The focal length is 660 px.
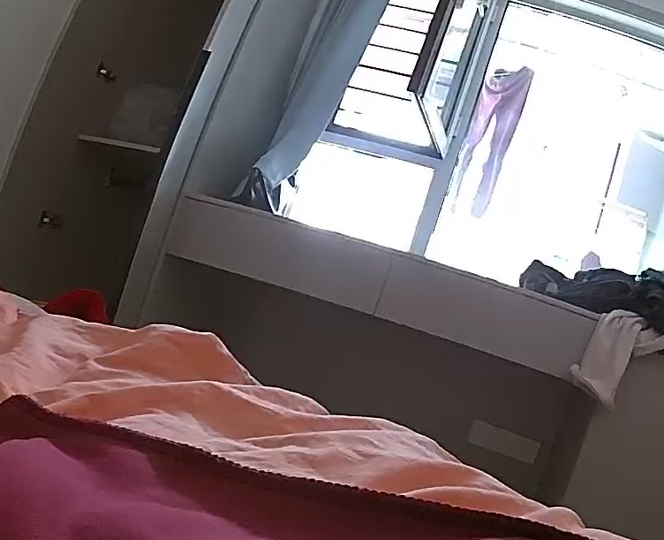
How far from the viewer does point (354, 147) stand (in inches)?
99.83

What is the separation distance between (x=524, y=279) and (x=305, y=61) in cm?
121.0

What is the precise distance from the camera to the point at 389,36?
2630 millimetres

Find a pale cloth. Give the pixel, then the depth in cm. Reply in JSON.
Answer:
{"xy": [607, 350], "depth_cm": 154.1}

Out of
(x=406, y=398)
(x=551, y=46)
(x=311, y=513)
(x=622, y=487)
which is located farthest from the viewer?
(x=551, y=46)

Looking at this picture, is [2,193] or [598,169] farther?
[598,169]

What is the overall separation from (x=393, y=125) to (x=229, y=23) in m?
0.895

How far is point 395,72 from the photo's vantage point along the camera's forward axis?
8.521 feet

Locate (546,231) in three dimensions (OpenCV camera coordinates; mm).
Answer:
(856, -177, 2564)

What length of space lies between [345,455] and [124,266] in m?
1.365

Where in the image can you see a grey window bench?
[445,328]

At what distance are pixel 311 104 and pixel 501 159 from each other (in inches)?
34.32

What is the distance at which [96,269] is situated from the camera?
2441 millimetres

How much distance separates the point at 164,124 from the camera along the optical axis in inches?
87.85

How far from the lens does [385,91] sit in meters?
2.581

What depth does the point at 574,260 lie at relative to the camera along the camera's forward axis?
250.9cm

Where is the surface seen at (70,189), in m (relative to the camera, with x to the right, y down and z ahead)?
(-0.918, -0.319, 2.191)

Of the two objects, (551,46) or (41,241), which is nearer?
(41,241)

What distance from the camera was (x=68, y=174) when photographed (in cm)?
215.9
